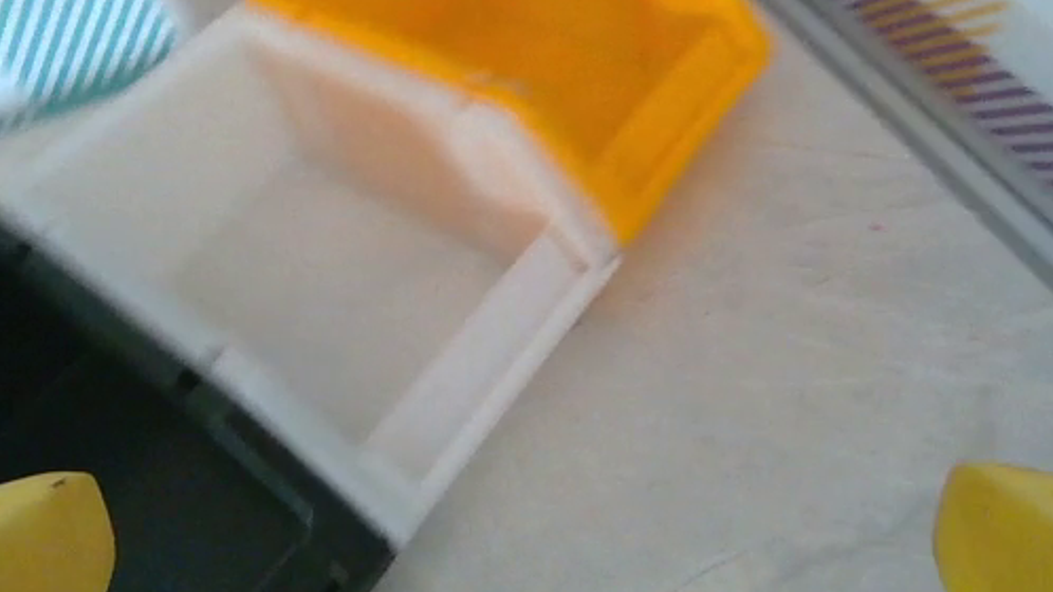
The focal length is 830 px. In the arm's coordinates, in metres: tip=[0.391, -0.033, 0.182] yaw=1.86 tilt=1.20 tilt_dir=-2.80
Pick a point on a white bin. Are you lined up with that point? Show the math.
White bin: pixel (345, 218)
Spot straight below the gripper: below the image
Offset right in the image ≈ -0.099 m
Offset up in the image ≈ 0.201 m
Image right, in the arm's axes = (cos(yaw), sin(yaw)) = (cos(1.86), sin(1.86)) = (-0.285, 0.958)
Image up, in the arm's axes = (-sin(yaw), cos(yaw)) = (-0.958, -0.285)
Move = offset right * image right + offset up * image up = -0.099 * (-0.285, 0.958) + 0.201 * (-0.958, -0.285) = (-0.164, -0.152) m
New position = tip + move = (0.391, -0.033) + (-0.164, -0.152) = (0.227, -0.185) m
Length of the move = sqrt((-0.164)^2 + (-0.152)^2) = 0.224 m
Lined up (within 0.02 m)? 0.224 >= 0.02, so no
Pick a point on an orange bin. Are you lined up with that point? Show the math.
Orange bin: pixel (538, 7)
Spot straight below the gripper: below the image
Offset right in the image ≈ -0.008 m
Offset up in the image ≈ 0.308 m
Image right, in the arm's axes = (cos(yaw), sin(yaw)) = (cos(1.86), sin(1.86)) = (-0.285, 0.958)
Image up, in the arm's axes = (-sin(yaw), cos(yaw)) = (-0.958, -0.285)
Move = offset right * image right + offset up * image up = -0.008 * (-0.285, 0.958) + 0.308 * (-0.958, -0.285) = (-0.293, -0.095) m
New position = tip + move = (0.391, -0.033) + (-0.293, -0.095) = (0.098, -0.128) m
Length of the move = sqrt((-0.293)^2 + (-0.095)^2) = 0.308 m
Lined up (within 0.02 m)? 0.308 >= 0.02, so no
